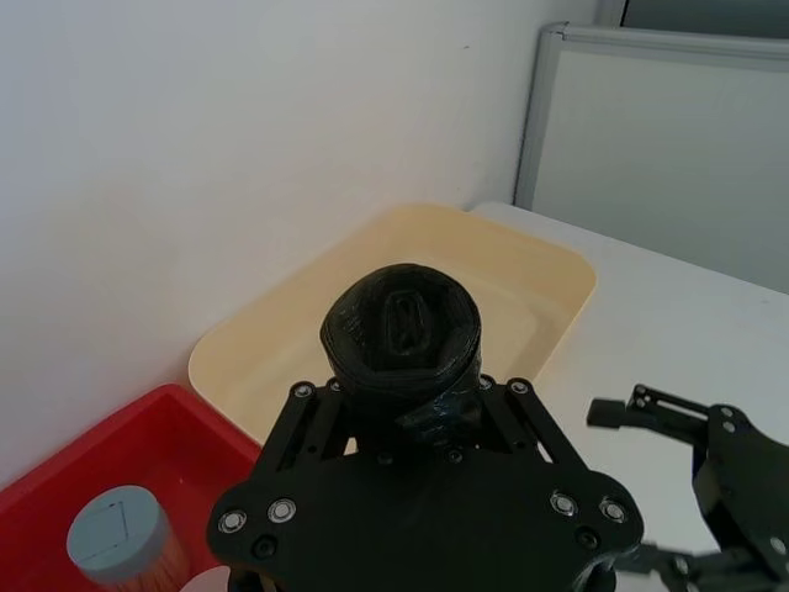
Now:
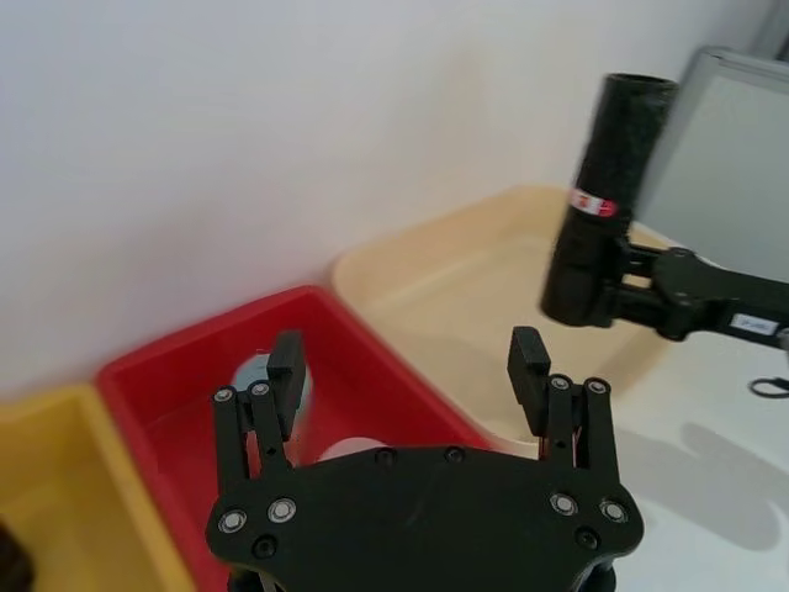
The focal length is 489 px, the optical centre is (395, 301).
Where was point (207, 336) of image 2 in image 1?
[47, 480]
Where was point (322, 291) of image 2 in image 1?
[179, 389]
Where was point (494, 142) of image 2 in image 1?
[343, 177]
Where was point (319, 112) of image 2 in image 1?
[108, 212]
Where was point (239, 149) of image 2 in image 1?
[15, 279]
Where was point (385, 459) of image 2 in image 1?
on the gripper
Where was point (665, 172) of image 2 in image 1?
[543, 152]
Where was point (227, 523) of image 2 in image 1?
on the gripper
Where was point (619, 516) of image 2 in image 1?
on the gripper
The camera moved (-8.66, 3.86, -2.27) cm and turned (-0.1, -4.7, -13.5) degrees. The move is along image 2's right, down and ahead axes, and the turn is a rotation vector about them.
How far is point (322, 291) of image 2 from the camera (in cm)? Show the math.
In image 1: (179, 389)
Lens distortion: small
Without the rotation = (179, 389) rotated by (0.1, 4.7, 13.5) degrees = (211, 339)
Disparity in x = 211 - 322 = -111 px
Pixels from centre = 211 - 395 = -184 px
Depth = (focal length * move right - pixels from centre * move ahead) / disparity = (489 * (-8.66) - (-184) * (-2.27)) / (-111) = (-4234.74 - 417.68) / (-111) = -4652.42 / (-111) = 41.9 cm
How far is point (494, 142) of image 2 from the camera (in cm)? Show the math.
In image 1: (343, 177)
Lens distortion: small
Without the rotation = (343, 177) rotated by (0.1, 4.7, 13.5) degrees = (413, 172)
Disparity in x = 413 - 494 = -81 px
Pixels from centre = 413 - 395 = 18 px
Depth = (focal length * move right - pixels from centre * move ahead) / disparity = (489 * (-8.66) - 18 * (-2.27)) / (-81) = (-4234.74 - (-40.86)) / (-81) = -4193.88 / (-81) = 51.8 cm
